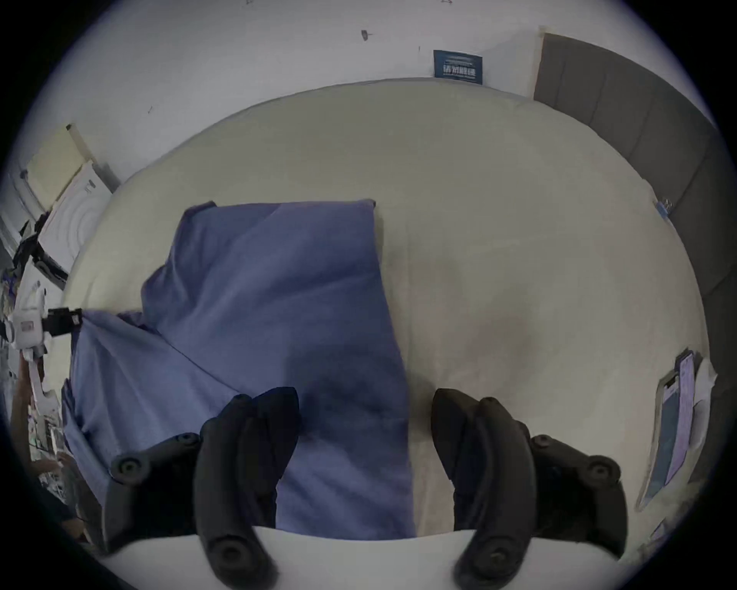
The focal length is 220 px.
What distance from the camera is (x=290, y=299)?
0.460 ft

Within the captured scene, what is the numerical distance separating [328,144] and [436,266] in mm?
213

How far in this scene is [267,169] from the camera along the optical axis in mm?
218

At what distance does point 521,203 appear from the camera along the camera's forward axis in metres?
0.154

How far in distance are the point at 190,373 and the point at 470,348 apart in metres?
0.194

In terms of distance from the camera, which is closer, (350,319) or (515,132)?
(350,319)

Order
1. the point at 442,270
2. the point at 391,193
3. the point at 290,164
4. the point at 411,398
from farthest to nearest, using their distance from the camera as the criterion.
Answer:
the point at 290,164
the point at 391,193
the point at 442,270
the point at 411,398

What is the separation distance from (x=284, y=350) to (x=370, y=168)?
17.9 cm

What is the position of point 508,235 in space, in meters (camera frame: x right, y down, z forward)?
(0.107, -0.046, 0.141)

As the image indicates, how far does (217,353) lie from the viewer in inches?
5.00

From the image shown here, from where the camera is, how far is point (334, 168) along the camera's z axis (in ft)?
0.643

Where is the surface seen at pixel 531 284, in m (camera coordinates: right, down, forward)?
(0.112, -0.008, 0.123)

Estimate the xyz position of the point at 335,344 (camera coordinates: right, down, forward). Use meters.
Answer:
(-0.019, 0.028, 0.124)

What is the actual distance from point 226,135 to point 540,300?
631mm

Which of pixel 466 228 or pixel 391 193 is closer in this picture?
pixel 466 228

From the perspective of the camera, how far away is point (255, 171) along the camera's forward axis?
0.221m

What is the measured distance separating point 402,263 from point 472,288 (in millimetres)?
48

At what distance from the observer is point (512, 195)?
158 millimetres

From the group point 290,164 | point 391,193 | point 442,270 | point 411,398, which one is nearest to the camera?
point 411,398

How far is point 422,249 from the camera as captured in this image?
14.3cm

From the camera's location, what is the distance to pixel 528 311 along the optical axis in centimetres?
11.7

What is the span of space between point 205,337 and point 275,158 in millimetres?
228

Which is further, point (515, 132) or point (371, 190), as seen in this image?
point (515, 132)
